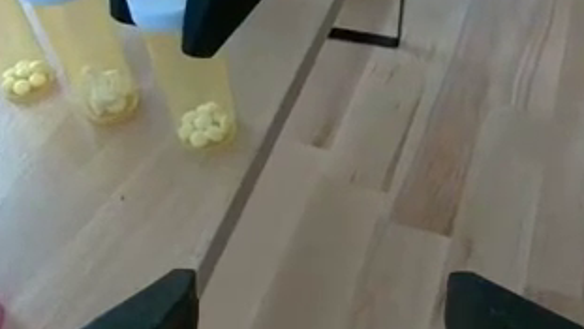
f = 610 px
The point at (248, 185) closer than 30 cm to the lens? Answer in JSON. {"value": true}
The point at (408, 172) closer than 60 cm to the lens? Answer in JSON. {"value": true}
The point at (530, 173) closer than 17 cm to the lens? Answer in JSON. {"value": false}
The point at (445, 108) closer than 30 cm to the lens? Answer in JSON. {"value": false}
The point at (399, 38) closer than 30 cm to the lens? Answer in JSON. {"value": false}
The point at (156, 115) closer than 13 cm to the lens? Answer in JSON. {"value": false}
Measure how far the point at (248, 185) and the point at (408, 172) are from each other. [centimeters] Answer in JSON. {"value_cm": 20.0}
